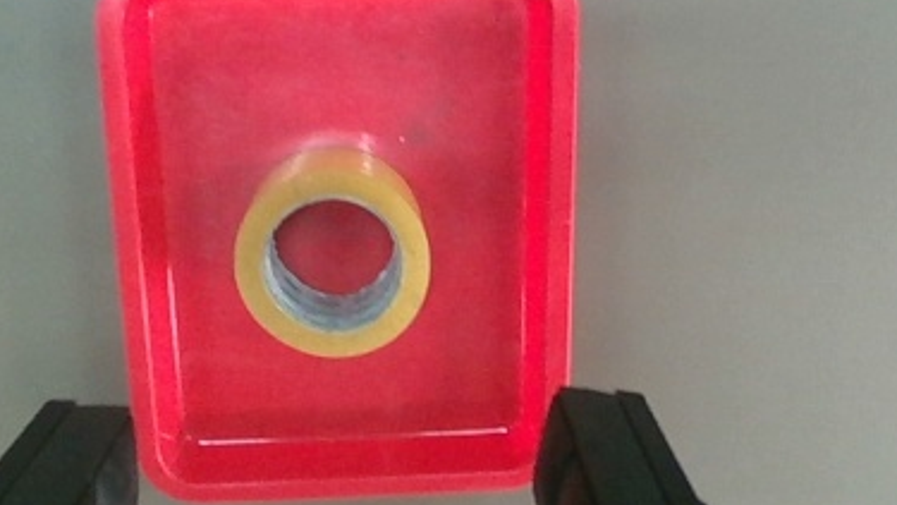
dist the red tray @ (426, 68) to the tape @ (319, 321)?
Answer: Roughly 6.3 in in a straight line.
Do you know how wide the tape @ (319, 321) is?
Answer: 4.3 in, roughly.
